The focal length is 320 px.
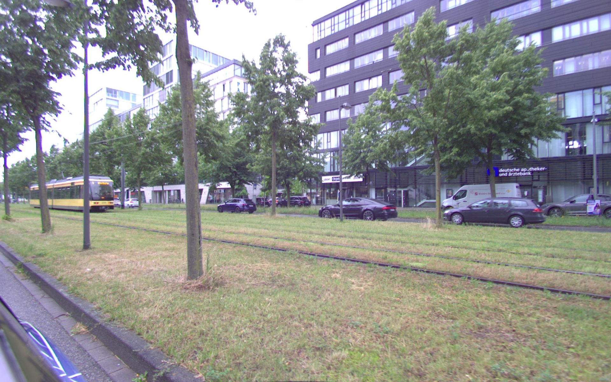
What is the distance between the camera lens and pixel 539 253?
24.0ft

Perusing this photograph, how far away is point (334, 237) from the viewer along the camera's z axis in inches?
411

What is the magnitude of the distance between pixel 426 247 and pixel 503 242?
3.04m

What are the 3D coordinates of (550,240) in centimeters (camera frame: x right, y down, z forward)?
(764, 151, 972)

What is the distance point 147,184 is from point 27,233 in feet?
144

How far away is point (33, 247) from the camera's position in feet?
26.6

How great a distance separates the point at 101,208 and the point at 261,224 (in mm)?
19455

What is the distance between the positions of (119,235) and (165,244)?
149 inches

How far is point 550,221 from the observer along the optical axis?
14.7 meters

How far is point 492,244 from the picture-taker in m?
8.78

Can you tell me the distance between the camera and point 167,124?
972 inches

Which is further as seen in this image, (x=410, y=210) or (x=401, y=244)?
(x=410, y=210)

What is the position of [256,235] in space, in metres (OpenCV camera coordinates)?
(-1.62, 1.58, 11.47)

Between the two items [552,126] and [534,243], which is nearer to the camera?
[534,243]

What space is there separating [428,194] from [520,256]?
1421 inches

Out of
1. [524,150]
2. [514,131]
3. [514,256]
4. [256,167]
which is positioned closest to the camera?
[514,256]

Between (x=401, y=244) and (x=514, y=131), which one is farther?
(x=514, y=131)

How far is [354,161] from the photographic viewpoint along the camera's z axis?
28.1m

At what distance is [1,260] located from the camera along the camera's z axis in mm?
7763

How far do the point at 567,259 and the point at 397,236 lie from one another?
459 centimetres

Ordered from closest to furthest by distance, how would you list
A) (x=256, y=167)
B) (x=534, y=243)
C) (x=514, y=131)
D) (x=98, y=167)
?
(x=534, y=243)
(x=514, y=131)
(x=256, y=167)
(x=98, y=167)

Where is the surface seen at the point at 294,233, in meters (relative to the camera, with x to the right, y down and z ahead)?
(-0.24, 1.56, 11.78)

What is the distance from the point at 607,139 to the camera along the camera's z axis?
1104 inches
